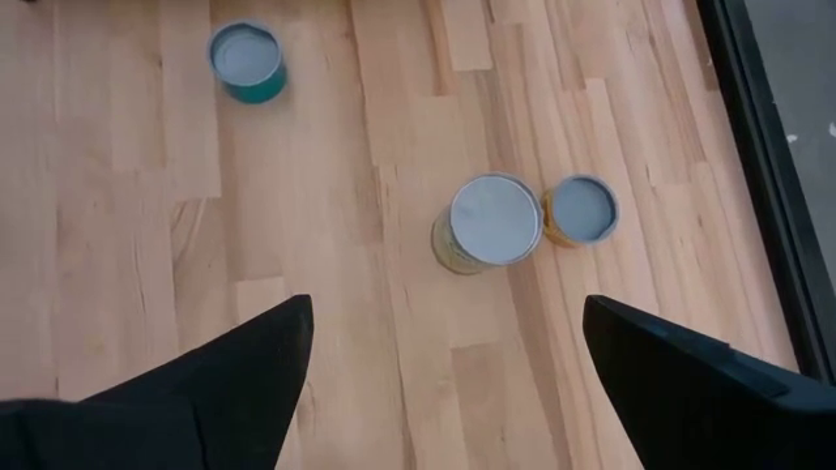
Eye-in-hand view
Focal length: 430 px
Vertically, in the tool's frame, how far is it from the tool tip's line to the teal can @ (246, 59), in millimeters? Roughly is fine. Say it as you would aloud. Seventy-four millimetres up
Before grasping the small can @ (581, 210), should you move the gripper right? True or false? True
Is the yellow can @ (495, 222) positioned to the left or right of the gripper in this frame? Right
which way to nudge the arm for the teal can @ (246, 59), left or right Left
